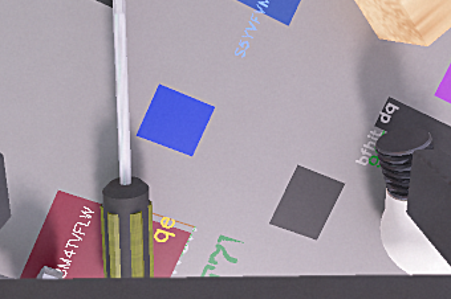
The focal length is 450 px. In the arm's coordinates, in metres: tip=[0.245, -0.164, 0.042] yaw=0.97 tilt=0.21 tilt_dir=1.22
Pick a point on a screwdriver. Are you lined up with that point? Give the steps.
Screwdriver: pixel (125, 191)
Spot straight below the gripper: (171, 106)
Offset right in the picture ≈ -0.022 m
Offset up in the picture ≈ -0.032 m
Picture right, in the arm's axes = (cos(yaw), sin(yaw)) = (cos(0.97), sin(0.97)) = (0.565, 0.825)
Picture up, in the arm's axes = (-sin(yaw), cos(yaw)) = (-0.825, 0.565)
Move = offset right · picture right + offset up · picture up = -0.022 · (0.565, 0.825) + (-0.032) · (-0.825, 0.565) = (0.014, -0.036) m
Target = tip + move = (0.245, -0.164) + (0.014, -0.036) = (0.259, -0.200) m
Distance to move = √(0.014² + (-0.036)²) = 0.039 m
Lined up (within 0.02 m)? 0.039 ≥ 0.02, so no
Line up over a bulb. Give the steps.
Bulb: pixel (394, 217)
Spot straight below the gripper: (171, 106)
Offset right in the picture ≈ 0.104 m
Offset up in the picture ≈ -0.055 m
Picture right, in the arm's axes = (cos(yaw), sin(yaw)) = (cos(0.97), sin(0.97)) = (0.565, 0.825)
Picture up, in the arm's axes = (-sin(yaw), cos(yaw)) = (-0.825, 0.565)
Move = offset right · picture right + offset up · picture up = 0.104 · (0.565, 0.825) + (-0.055) · (-0.825, 0.565) = (0.104, 0.055) m
Target = tip + move = (0.245, -0.164) + (0.104, 0.055) = (0.349, -0.109) m
Distance to move = √(0.104² + 0.055²) = 0.118 m
Already lined up (within 0.02 m)? 0.118 ≥ 0.02, so no
